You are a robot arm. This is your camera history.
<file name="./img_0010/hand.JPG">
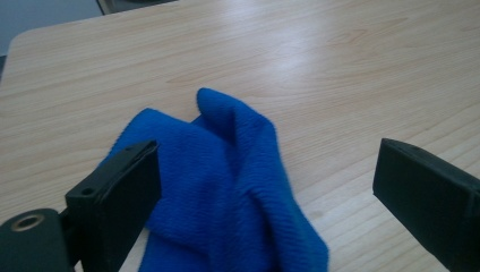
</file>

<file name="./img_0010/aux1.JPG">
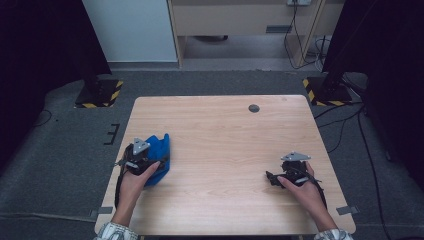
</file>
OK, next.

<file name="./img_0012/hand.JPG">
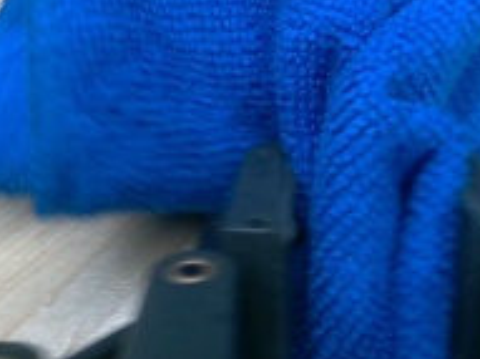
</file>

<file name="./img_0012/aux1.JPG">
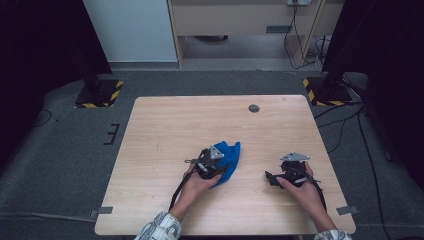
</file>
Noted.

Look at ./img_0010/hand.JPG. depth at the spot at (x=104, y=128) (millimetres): 215
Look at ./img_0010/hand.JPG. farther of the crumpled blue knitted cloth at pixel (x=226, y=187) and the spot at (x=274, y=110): spot at (x=274, y=110)
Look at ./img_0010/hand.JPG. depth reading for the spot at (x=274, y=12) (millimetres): 343
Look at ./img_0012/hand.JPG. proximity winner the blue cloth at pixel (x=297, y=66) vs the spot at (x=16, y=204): blue cloth at pixel (x=297, y=66)
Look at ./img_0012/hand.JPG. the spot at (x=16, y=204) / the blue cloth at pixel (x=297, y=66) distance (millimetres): 74
